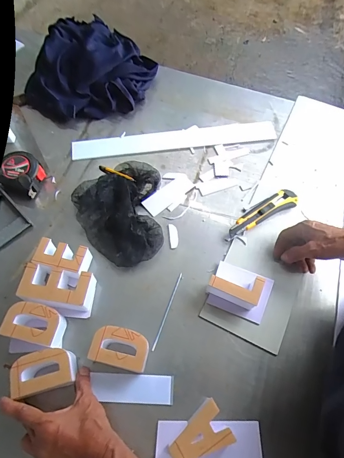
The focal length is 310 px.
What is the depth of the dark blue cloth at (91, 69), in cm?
72.1
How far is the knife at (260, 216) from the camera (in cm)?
60.7
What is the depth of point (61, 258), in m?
0.516
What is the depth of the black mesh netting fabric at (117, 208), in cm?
59.4
